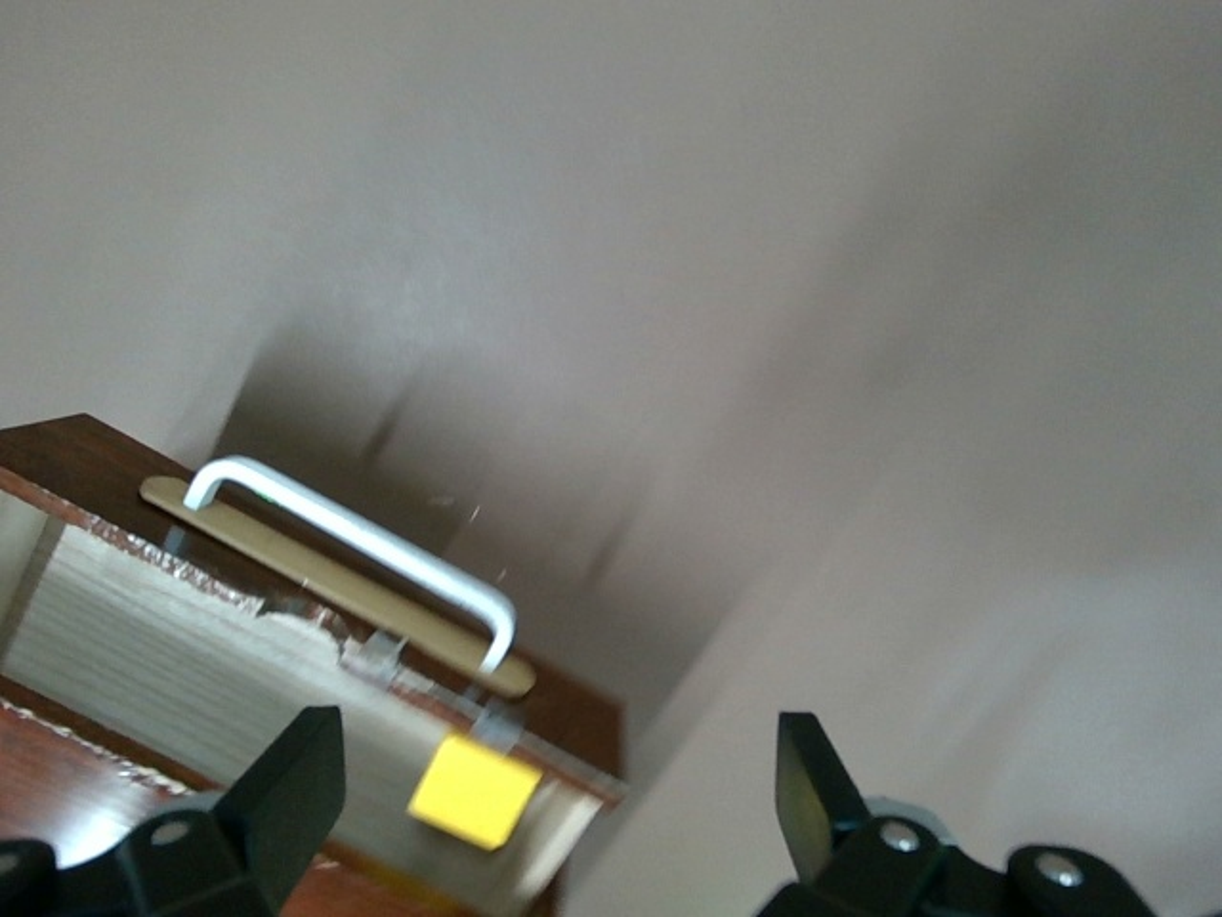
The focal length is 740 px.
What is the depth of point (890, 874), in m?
0.097
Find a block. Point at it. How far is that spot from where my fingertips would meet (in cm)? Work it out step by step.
Where the fingertips would meet: pixel (567, 730), depth ~ 16.4 cm
Block: pixel (480, 789), depth ~ 35.8 cm
Ahead = object depth - fingertip depth = 35.8 - 16.4 = 19.4 cm
Right of the fingertips ~ -5.5 cm
Down from the fingertips ~ 10.0 cm
Straight-line distance = sqrt(ahead**2 + right**2 + down**2) = sqrt(19.4**2 + (-5.5)**2 + 10.0**2) = 22.5 cm
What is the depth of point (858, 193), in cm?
44.4
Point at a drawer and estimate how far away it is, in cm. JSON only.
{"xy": [174, 633], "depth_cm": 39.6}
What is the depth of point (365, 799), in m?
0.419
